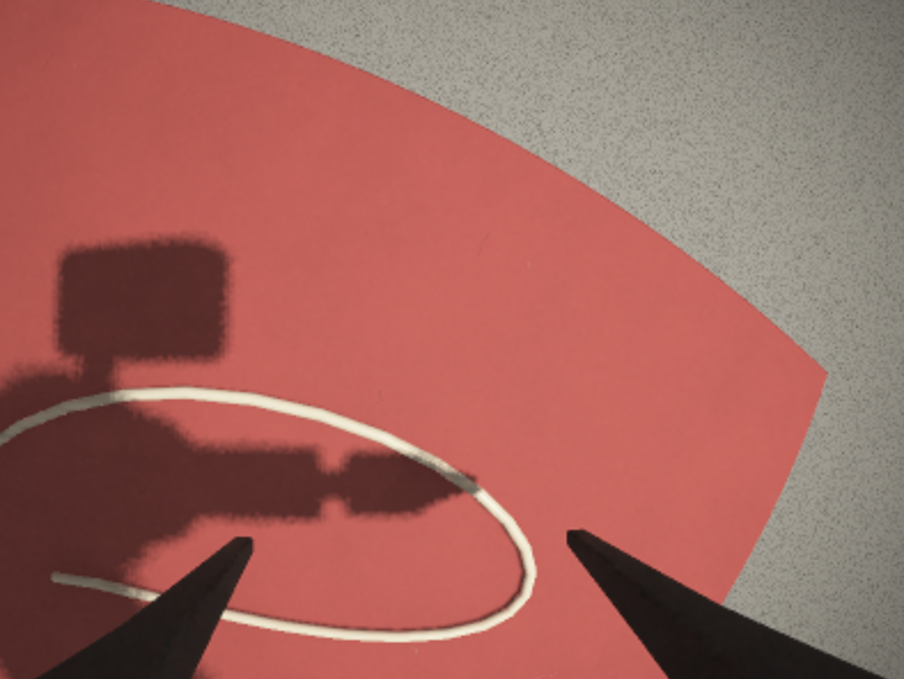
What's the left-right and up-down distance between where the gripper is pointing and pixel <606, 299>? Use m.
right 0.090m; up 0.079m
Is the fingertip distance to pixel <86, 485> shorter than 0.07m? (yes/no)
no
